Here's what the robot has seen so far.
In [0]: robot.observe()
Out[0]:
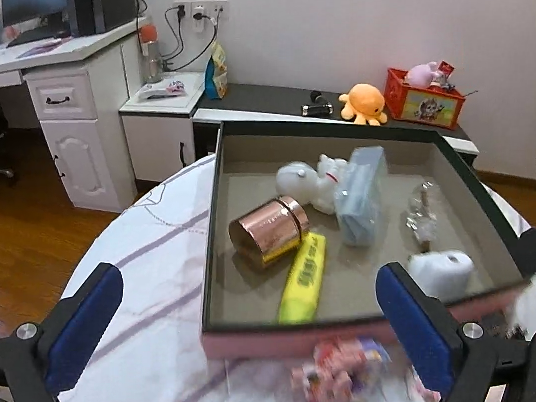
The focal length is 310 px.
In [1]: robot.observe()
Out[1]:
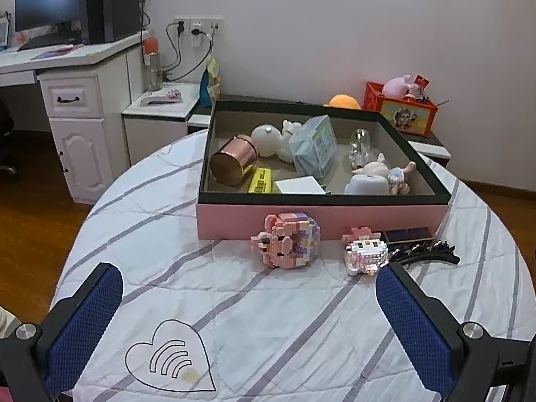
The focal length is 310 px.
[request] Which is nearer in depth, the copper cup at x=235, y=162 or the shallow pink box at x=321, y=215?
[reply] The nearer one is the shallow pink box.
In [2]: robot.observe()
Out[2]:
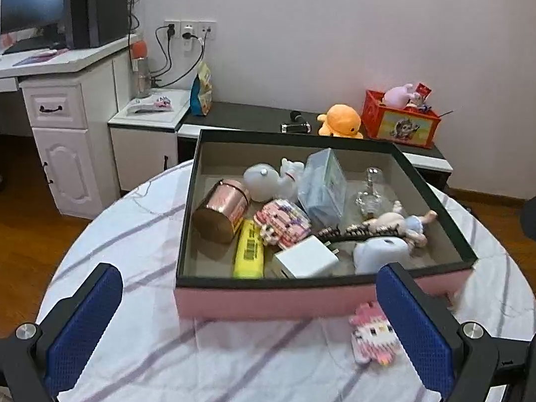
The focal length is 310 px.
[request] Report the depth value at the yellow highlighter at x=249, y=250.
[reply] Somewhere near 28.0 cm.
